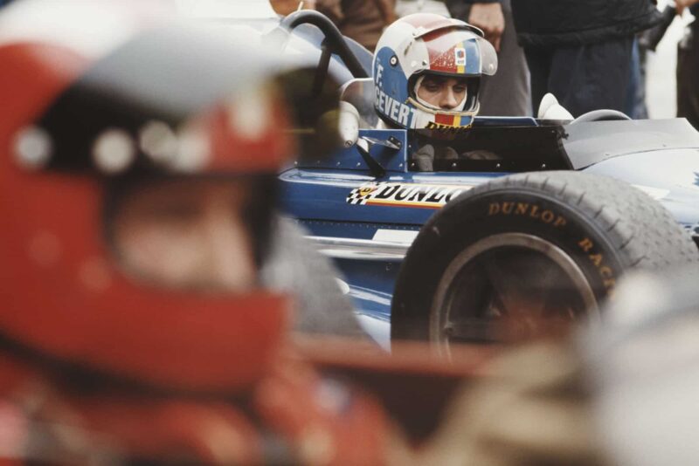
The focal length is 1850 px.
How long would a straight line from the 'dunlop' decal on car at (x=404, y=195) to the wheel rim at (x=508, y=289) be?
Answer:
roughly 90 cm
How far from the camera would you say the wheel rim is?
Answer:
roughly 363 cm
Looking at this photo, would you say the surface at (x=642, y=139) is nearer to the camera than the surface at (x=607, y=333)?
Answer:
nope
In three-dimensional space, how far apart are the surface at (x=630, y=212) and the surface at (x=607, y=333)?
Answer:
roughly 126 cm
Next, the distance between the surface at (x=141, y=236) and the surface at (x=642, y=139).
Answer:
roughly 230 cm
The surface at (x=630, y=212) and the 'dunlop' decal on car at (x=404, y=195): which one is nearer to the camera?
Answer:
the surface at (x=630, y=212)
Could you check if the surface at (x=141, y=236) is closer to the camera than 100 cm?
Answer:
nope
